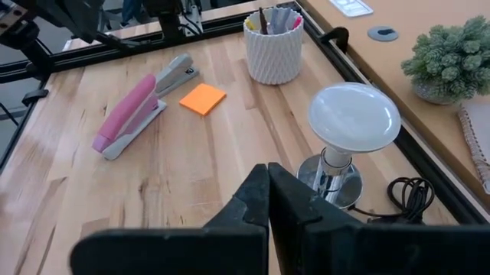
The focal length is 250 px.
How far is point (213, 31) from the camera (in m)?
0.711
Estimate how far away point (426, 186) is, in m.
0.359
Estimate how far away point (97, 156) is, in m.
0.478
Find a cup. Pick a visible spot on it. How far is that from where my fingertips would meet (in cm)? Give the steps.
Where the fingertips would meet: at (269, 178), depth ≈ 10.9 cm
Cup: at (273, 46), depth ≈ 47.6 cm
Forward = object depth - fingertip depth = 47.6 - 10.9 = 36.7 cm
Right of the fingertips ≈ 4.4 cm
Down from the fingertips ≈ -19.0 cm
Total distance = sqrt(forward^2 + right^2 + down^2) = sqrt(36.7^2 + 4.4^2 + (-19.0)^2) = 41.6 cm
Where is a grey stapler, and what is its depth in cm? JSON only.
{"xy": [174, 74], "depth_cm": 56.5}
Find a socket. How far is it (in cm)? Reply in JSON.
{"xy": [330, 179], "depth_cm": 32.9}
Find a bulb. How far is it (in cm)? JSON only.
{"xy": [352, 115], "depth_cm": 25.7}
